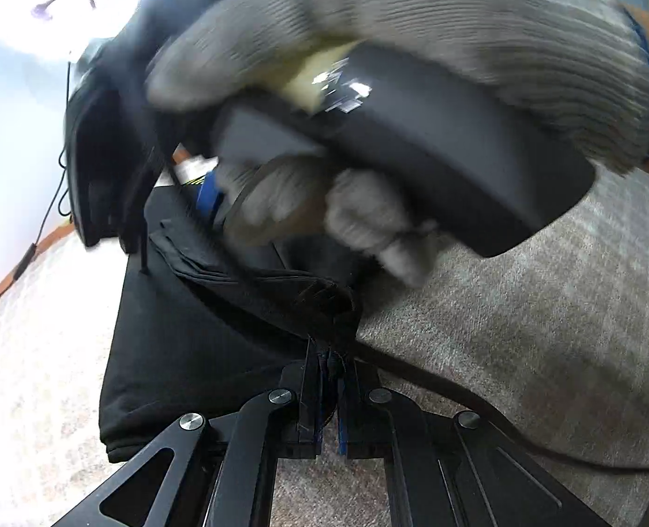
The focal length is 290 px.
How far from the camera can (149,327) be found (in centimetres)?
15.7

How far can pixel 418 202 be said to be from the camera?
0.060 metres

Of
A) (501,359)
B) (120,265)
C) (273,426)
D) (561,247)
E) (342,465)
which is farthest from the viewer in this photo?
(120,265)

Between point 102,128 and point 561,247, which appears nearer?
point 102,128

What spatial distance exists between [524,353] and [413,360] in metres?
0.062

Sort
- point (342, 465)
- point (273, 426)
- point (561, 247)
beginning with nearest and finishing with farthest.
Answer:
point (273, 426) < point (342, 465) < point (561, 247)

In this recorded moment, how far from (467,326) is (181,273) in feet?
0.585

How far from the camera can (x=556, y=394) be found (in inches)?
3.84

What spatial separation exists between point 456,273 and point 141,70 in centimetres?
17.9

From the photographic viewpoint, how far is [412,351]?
13.1cm

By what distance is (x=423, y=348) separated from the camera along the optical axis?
0.131 m

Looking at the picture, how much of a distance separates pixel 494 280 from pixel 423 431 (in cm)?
12.2

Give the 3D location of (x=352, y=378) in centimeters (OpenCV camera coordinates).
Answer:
(1.0, 4.0, 9.3)

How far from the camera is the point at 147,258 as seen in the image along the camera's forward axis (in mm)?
190

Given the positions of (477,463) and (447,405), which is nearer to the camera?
(477,463)

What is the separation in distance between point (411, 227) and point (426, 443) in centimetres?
5.5

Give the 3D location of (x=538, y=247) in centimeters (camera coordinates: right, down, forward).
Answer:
(15.6, -1.2, 16.7)

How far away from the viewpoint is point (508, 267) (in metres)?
0.158

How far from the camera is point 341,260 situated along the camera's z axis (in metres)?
0.162

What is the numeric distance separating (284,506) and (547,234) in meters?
0.245

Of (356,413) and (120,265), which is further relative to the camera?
(120,265)

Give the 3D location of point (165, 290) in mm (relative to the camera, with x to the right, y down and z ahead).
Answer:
(-108, 18, 174)

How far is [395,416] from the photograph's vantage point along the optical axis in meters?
0.072
